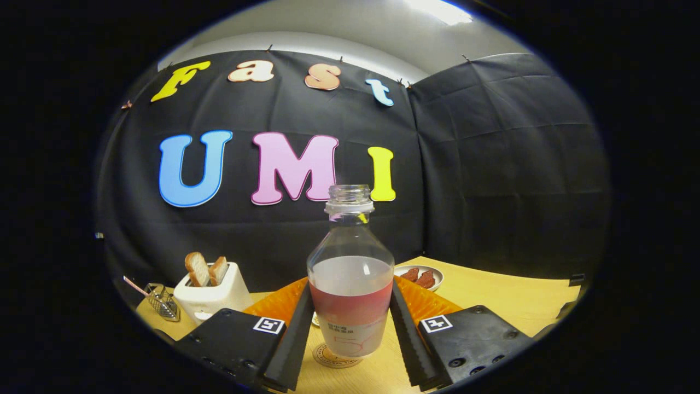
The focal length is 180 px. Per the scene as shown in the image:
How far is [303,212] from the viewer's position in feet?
1.947

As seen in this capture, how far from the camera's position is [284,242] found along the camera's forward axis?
1.798 feet

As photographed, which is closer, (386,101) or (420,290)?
(420,290)

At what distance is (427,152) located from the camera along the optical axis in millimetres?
1027

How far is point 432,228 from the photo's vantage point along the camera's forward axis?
99.5 centimetres

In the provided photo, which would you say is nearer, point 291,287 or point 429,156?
point 291,287

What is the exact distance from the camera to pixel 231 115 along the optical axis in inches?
17.63

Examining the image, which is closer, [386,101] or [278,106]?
[278,106]

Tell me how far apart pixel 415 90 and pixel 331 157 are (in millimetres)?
1040

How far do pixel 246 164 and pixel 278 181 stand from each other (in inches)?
5.05

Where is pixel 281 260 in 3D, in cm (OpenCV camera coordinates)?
(-24.6, 21.4, 53.5)

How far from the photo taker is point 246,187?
1.606ft

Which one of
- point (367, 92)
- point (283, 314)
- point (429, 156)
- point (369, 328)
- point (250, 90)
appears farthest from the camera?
point (429, 156)

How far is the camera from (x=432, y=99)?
0.946 meters

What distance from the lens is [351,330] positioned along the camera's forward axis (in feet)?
0.328

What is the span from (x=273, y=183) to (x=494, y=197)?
99.7 centimetres

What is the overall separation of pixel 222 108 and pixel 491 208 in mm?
1308

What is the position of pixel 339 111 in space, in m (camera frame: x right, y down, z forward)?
(-0.069, -0.480, 0.705)

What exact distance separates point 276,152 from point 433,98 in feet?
3.609

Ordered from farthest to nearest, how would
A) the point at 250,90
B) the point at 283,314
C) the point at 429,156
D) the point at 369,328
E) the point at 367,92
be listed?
1. the point at 429,156
2. the point at 367,92
3. the point at 250,90
4. the point at 369,328
5. the point at 283,314

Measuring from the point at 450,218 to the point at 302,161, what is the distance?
2.822ft

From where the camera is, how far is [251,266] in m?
0.475

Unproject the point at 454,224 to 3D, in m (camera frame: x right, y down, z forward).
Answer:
(0.573, 0.135, 0.921)
